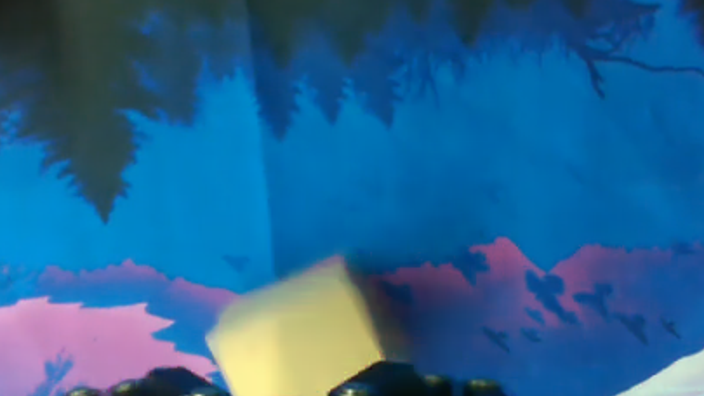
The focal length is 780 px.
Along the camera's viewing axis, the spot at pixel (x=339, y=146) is 35.1 cm out.
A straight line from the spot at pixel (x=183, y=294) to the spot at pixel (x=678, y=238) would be 22.5 cm long.
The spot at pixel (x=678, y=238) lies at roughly 36.5 cm from the camera.
